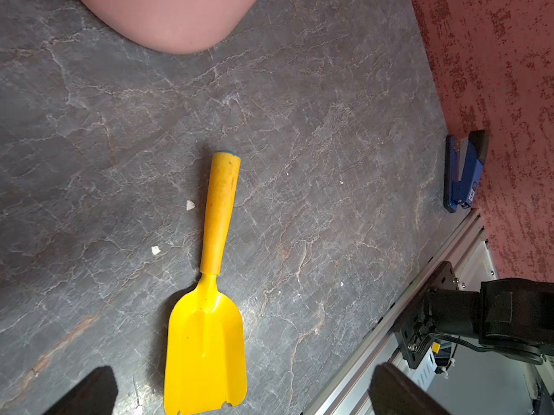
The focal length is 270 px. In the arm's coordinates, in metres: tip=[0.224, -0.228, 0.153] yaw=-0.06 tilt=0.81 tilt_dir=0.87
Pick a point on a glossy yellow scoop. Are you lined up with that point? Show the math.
Glossy yellow scoop: at (205, 372)
Going straight down, the gripper lands at: (148, 318)
Offset right in the image ≈ 0.045 m
Offset up in the image ≈ -0.043 m
Image right, in the arm's axes = (cos(yaw), sin(yaw)) = (cos(-0.06), sin(-0.06)) = (0.998, -0.060)
Image up, in the arm's axes = (-sin(yaw), cos(yaw)) = (0.060, 0.998)
Move = offset right · image right + offset up · image up = 0.045 · (0.998, -0.060) + (-0.043) · (0.060, 0.998) = (0.042, -0.046) m
Target = tip + move = (0.224, -0.228) + (0.042, -0.046) = (0.266, -0.274) m
Distance to move = √(0.042² + (-0.046)²) = 0.062 m
Lined up (within 0.02 m)? 0.062 ≥ 0.02, so no
